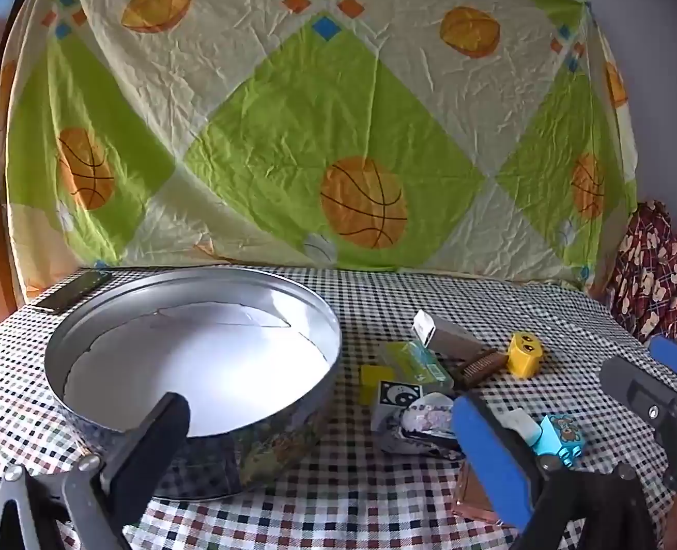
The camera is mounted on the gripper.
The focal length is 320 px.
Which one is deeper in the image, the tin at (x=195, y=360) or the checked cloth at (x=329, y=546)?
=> tin
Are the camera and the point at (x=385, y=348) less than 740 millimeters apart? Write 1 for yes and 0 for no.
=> 1
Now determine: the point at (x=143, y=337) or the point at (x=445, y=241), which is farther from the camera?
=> point at (x=445, y=241)
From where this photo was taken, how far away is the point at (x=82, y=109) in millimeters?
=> 366
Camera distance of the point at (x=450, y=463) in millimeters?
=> 201
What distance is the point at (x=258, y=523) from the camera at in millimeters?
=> 143
